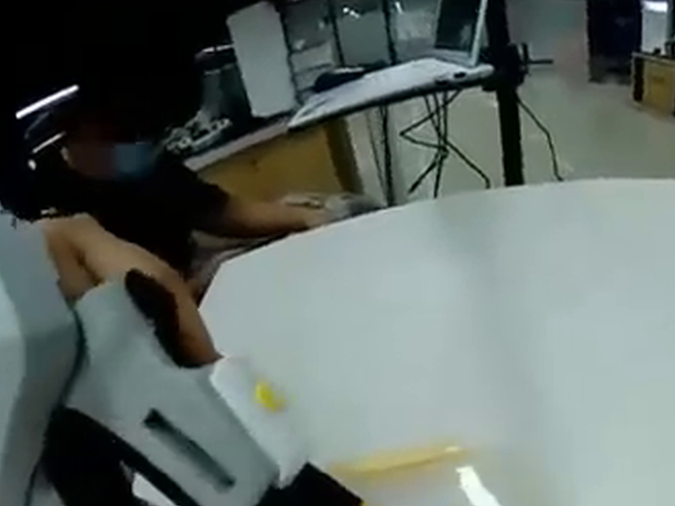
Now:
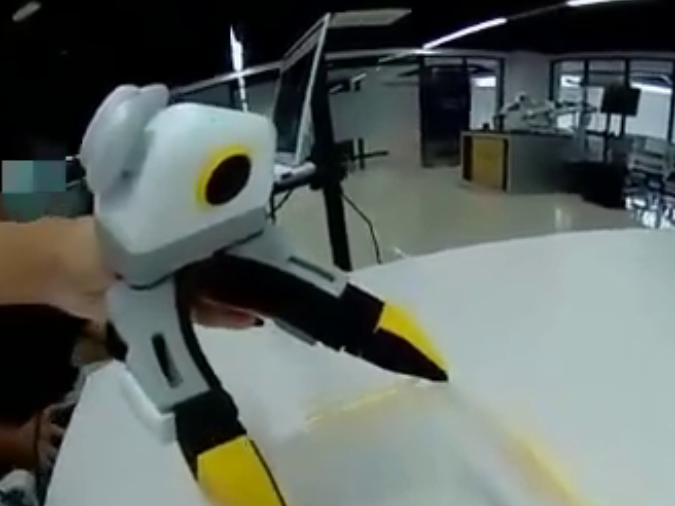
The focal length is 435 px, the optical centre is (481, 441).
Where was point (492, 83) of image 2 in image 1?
[664, 8]
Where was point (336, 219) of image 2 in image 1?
[510, 126]
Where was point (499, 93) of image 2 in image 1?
[671, 19]
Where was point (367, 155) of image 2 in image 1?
[531, 62]
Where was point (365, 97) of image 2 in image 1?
[529, 5]
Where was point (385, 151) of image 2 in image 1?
[550, 60]
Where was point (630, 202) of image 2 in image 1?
out of view
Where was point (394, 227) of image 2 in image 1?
[565, 138]
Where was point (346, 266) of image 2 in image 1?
[517, 178]
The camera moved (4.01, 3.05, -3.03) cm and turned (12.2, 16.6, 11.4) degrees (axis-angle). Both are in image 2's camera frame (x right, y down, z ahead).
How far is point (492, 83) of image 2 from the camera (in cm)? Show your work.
Match in image 1: (664, 8)
Lens distortion: too large to triangulate
Depth by eye ≈ 462.3 cm
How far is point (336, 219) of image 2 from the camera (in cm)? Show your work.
Match in image 1: (510, 126)
Lens distortion: too large to triangulate
Depth by eye ≈ 71.1 cm
